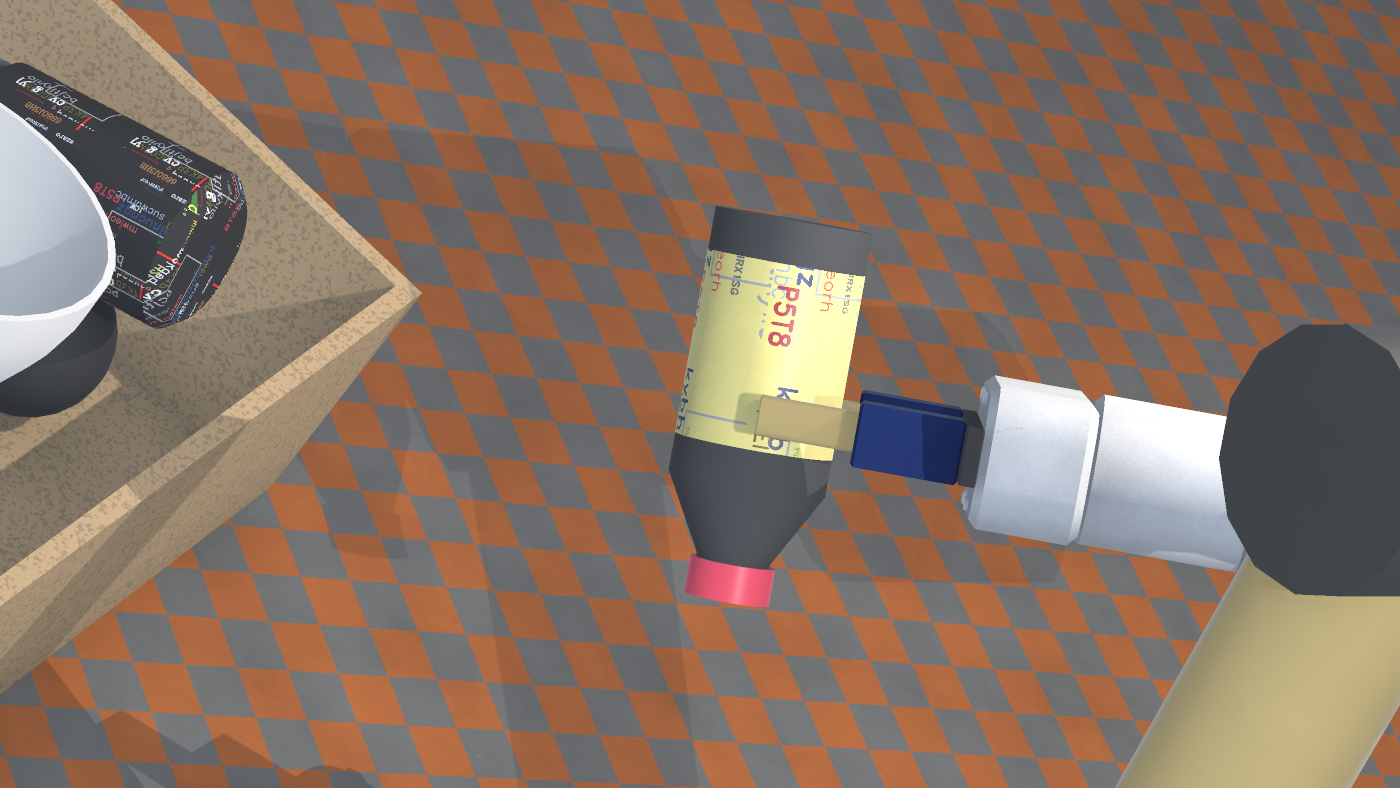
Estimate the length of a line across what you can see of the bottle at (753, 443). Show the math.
Actual span: about 13.4 cm
Edge pixels: (725, 601), (794, 219)
Apparent span = sqrt((794 - 725)^2 + (601 - 219)^2) = 388 px
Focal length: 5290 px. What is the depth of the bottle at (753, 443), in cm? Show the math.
Distance = focal length * actual span / apparent span = 5290 * 13.4 / 388 = 182.7 cm
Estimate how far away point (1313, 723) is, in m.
1.615
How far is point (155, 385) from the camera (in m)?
2.095
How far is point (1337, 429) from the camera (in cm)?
157.4
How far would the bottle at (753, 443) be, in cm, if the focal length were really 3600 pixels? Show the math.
Distance = focal length * actual span / apparent span = 3600 * 13.4 / 388 = 124.3 cm
